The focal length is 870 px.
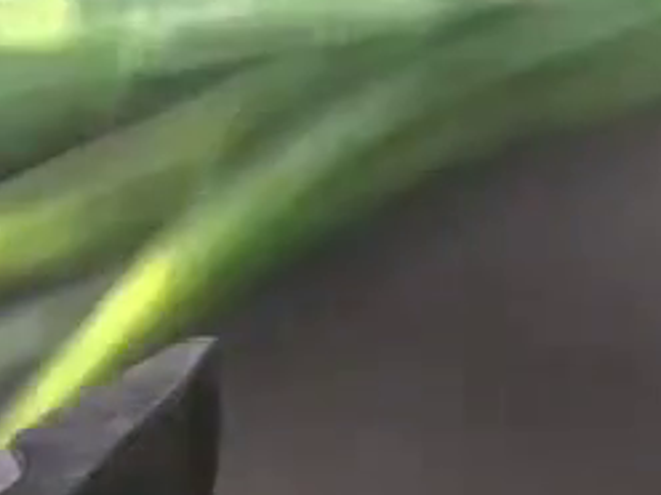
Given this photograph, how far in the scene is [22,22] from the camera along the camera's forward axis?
0.123 meters

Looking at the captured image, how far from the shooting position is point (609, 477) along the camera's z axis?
0.121 meters

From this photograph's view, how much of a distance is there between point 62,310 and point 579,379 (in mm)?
75

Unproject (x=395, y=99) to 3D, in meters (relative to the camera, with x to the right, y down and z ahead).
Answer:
(0.009, -0.020, 0.118)

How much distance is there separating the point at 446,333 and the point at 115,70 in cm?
6.0

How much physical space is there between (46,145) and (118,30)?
0.067 feet

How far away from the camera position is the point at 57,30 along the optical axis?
122 mm

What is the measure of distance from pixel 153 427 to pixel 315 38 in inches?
2.35

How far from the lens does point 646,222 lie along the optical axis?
0.380 feet

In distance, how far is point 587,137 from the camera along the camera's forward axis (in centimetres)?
11.6

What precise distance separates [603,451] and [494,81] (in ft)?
0.179

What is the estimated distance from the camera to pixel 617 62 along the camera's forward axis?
4.49 inches

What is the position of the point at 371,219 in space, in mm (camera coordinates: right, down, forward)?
(6, -4, 123)

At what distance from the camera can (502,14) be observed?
0.114 meters

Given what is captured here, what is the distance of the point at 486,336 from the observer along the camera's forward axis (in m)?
0.122

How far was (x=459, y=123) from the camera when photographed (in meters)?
0.119

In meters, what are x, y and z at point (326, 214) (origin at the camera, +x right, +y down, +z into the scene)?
(0.000, -0.005, 0.124)
